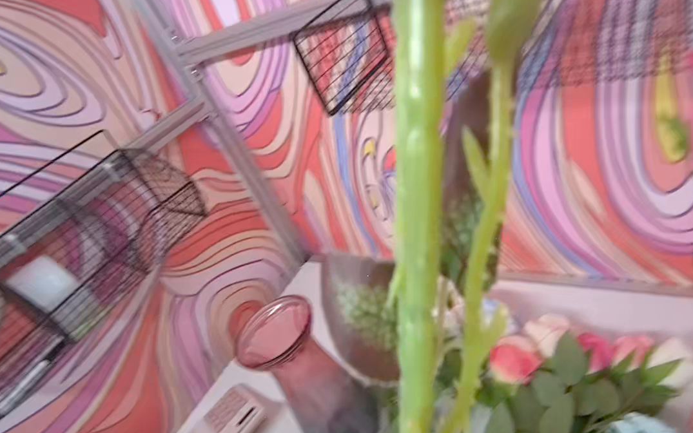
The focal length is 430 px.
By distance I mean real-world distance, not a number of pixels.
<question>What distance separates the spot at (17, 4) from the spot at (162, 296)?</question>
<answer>approx. 457 millimetres</answer>
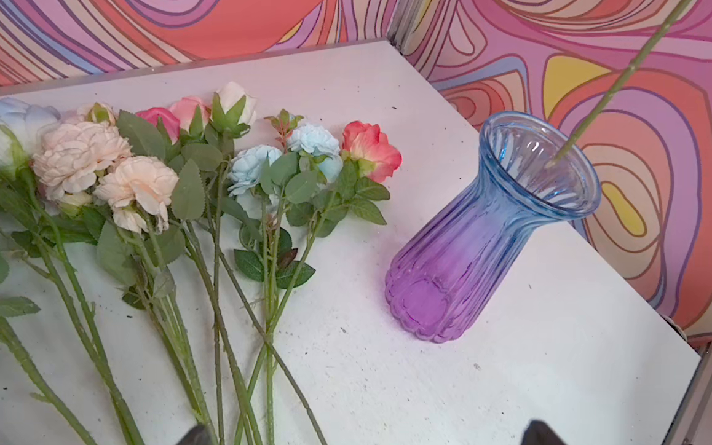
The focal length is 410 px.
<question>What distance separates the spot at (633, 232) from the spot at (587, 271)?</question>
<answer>approx. 121 millimetres</answer>
